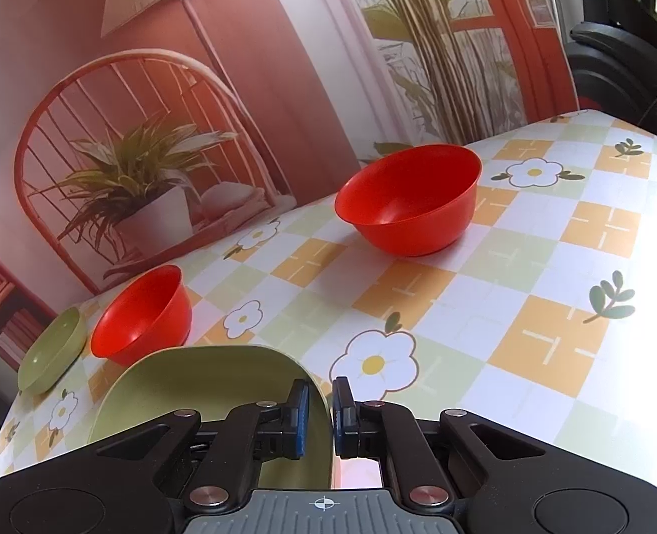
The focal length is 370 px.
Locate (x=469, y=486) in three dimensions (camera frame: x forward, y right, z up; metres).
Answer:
(0.061, 0.029, -0.043)

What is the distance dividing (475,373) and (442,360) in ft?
0.075

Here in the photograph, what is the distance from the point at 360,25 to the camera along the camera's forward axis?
439mm

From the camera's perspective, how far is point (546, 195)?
0.273 metres

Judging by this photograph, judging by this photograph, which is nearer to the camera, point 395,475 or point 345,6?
point 395,475

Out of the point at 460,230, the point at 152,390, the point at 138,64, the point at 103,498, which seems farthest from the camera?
the point at 138,64

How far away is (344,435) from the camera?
0.302ft

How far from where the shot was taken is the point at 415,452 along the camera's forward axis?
6.9 centimetres

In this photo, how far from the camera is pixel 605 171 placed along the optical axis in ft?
0.857

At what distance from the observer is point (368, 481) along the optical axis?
16.6 cm

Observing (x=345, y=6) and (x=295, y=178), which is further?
(x=295, y=178)

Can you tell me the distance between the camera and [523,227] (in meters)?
0.258

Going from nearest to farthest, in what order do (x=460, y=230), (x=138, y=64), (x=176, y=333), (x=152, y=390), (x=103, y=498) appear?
(x=103, y=498) < (x=152, y=390) < (x=460, y=230) < (x=176, y=333) < (x=138, y=64)

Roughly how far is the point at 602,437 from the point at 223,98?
0.544 meters

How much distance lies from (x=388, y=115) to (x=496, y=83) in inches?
7.12

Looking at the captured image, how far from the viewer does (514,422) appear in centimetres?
15.7

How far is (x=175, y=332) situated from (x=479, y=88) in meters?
0.526

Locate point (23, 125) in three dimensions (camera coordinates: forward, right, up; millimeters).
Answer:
(398, -462, 231)

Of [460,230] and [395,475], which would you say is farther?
[460,230]

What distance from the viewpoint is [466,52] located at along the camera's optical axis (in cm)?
45.9

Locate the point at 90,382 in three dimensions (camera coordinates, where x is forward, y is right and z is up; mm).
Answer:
(351, -275, -128)

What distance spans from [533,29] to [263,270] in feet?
1.764

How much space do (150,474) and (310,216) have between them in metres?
0.373
